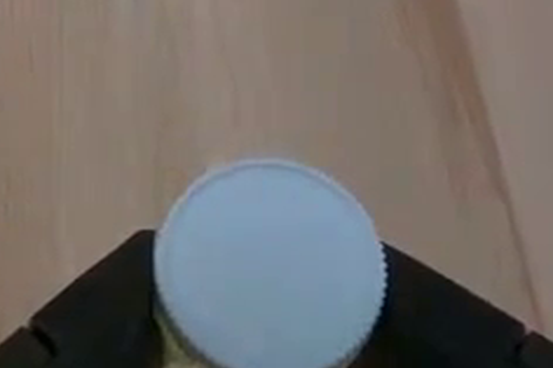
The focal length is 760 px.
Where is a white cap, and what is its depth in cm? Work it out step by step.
Position in the image: (270, 273)
Edges: (153, 273), (385, 273)
Size in the image = 385 − 153 = 232 px
Actual size ≈ 2.6 cm
Distance = focal length × actual size ÷ size in the image = 760 × 2.6 ÷ 232 = 8.5 cm
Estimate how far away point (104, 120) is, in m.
0.161
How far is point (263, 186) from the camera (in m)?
0.088
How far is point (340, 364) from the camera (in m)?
0.084
